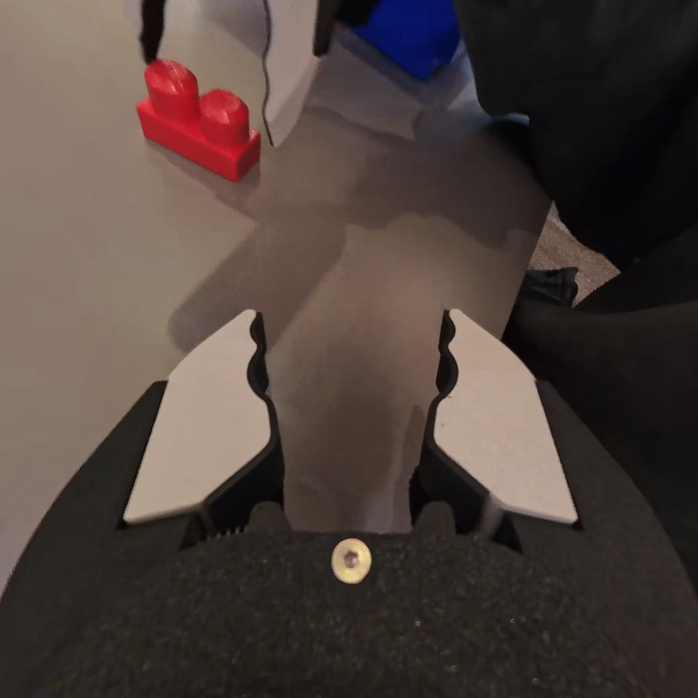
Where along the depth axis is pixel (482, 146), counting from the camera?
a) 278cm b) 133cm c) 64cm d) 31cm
d

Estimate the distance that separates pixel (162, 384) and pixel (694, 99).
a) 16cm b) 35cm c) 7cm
b

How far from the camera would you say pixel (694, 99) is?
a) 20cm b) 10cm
a

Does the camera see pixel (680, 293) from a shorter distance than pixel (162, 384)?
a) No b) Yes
a

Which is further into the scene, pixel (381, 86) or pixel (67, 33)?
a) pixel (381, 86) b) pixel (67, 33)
a

